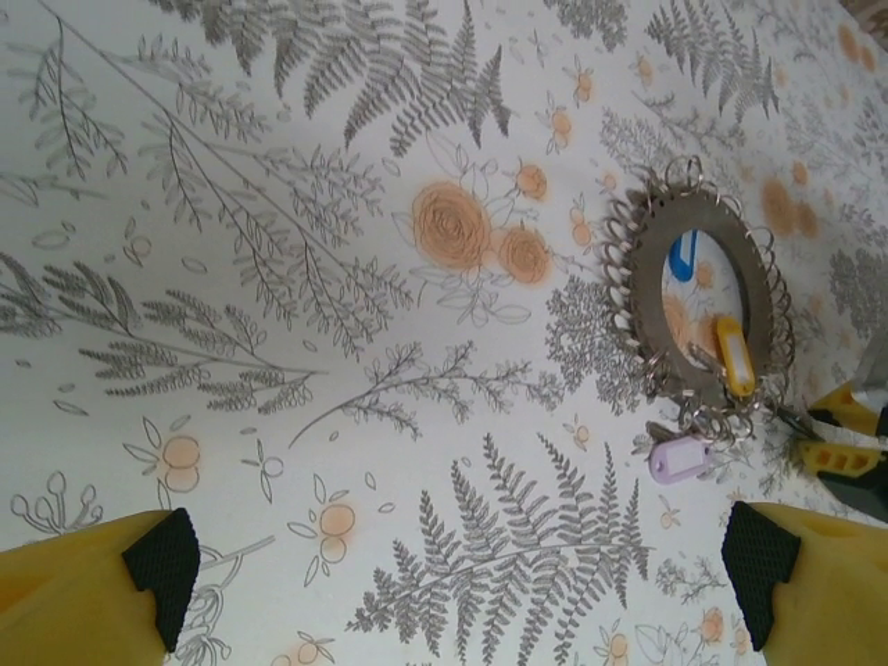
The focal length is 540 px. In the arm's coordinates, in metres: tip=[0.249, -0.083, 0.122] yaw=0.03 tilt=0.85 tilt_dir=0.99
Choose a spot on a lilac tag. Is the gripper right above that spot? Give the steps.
Lilac tag: at (677, 458)
Spot straight below the gripper: (285, 493)
Offset right in the picture ≈ 0.211 m
Offset up in the picture ≈ 0.007 m
Picture right, in the arm's axes = (cos(yaw), sin(yaw)) = (cos(0.03), sin(0.03)) = (1.000, 0.030)
Picture up, in the arm's axes = (-sin(yaw), cos(yaw)) = (-0.030, 1.000)
Move = offset right * picture right + offset up * picture up = 0.211 * (1.000, 0.030) + 0.007 * (-0.030, 1.000) = (0.211, 0.013) m
Goal = tip + move = (0.249, -0.083) + (0.211, 0.013) = (0.460, -0.070) m
Length of the move = sqrt(0.211^2 + 0.013^2) = 0.211 m
Lined up (within 0.02 m)? 0.211 >= 0.02, so no
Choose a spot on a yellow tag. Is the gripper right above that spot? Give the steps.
Yellow tag: at (733, 355)
Spot straight below the gripper: (285, 493)
Offset right in the picture ≈ 0.260 m
Offset up in the picture ≈ 0.065 m
Picture right, in the arm's axes = (cos(yaw), sin(yaw)) = (cos(0.03), sin(0.03)) = (1.000, 0.030)
Picture up, in the arm's axes = (-sin(yaw), cos(yaw)) = (-0.030, 1.000)
Move = offset right * picture right + offset up * picture up = 0.260 * (1.000, 0.030) + 0.065 * (-0.030, 1.000) = (0.258, 0.073) m
Goal = tip + move = (0.249, -0.083) + (0.258, 0.073) = (0.507, -0.010) m
Length of the move = sqrt(0.258^2 + 0.073^2) = 0.268 m
Lined up (within 0.02 m)? 0.268 >= 0.02, so no
